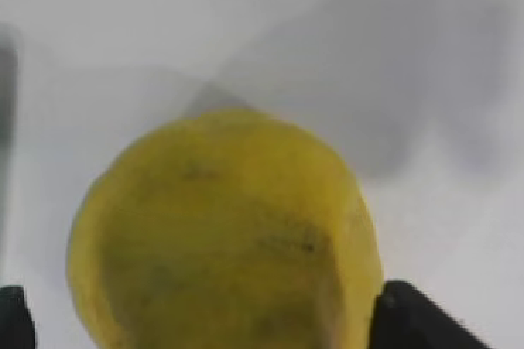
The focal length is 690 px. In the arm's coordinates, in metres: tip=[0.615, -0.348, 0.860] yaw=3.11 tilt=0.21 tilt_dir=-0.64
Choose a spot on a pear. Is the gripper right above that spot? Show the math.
Pear: pixel (229, 298)
Going straight down, the gripper lands at: (196, 303)
Offset right in the image: about 0.007 m
Offset up in the image: about 0.005 m
Image right, in the arm's axes = (cos(yaw), sin(yaw)) = (cos(3.11), sin(3.11)) = (-1.000, 0.032)
Image up, in the arm's axes = (-sin(yaw), cos(yaw)) = (-0.032, -1.000)
Move = offset right * image right + offset up * image up = 0.007 * (-1.000, 0.032) + 0.005 * (-0.032, -1.000) = (-0.007, -0.005) m
Goal = tip + move = (0.615, -0.348) + (-0.007, -0.005) = (0.608, -0.353) m
Length of the move = sqrt((-0.007)^2 + (-0.005)^2) = 0.009 m
Lined up (within 0.02 m)? 0.009 < 0.02, so yes
